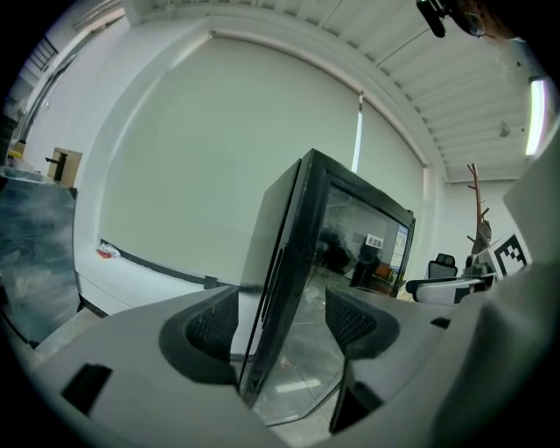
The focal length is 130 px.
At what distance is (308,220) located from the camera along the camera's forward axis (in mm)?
179

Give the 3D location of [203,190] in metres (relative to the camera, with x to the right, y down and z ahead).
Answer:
(-0.468, -0.188, 0.710)

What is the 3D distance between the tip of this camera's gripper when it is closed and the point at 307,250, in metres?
0.08

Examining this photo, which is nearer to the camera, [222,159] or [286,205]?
[286,205]

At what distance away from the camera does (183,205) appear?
0.68 m

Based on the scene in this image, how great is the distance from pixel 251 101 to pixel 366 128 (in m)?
1.14

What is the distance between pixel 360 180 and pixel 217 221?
2.490 ft

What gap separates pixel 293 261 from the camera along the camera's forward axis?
174 mm

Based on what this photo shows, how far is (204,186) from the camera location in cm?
70.9

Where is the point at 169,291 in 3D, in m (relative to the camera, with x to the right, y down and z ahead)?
(-0.659, 0.410, 0.581)

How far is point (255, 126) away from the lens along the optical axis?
0.76 meters

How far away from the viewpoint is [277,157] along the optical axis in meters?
0.83

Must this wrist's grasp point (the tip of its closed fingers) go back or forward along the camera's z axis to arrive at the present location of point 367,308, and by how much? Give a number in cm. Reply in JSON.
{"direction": "back", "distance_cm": 5.8}

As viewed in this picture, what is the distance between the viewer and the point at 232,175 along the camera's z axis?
75.4cm

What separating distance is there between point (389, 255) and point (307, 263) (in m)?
0.23

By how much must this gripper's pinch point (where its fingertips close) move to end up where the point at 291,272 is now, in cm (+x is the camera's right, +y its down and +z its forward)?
(0.5, 1.6, 6.5)

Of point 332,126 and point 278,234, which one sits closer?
point 278,234

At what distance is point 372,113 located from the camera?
1.10 m

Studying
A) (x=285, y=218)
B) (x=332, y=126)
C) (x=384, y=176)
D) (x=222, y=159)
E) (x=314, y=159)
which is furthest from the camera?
(x=384, y=176)

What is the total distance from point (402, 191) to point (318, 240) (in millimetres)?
1841

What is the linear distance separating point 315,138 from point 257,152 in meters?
0.47

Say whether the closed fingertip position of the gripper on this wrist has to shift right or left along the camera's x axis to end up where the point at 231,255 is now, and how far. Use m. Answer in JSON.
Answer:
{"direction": "left", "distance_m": 0.325}

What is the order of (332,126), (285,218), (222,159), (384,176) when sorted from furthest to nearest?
(384,176) → (332,126) → (222,159) → (285,218)

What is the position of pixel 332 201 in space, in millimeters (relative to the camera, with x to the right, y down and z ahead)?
(78, -31, 194)

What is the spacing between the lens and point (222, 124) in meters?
0.70

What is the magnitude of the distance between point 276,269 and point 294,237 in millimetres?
51

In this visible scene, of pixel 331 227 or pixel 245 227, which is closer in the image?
pixel 331 227
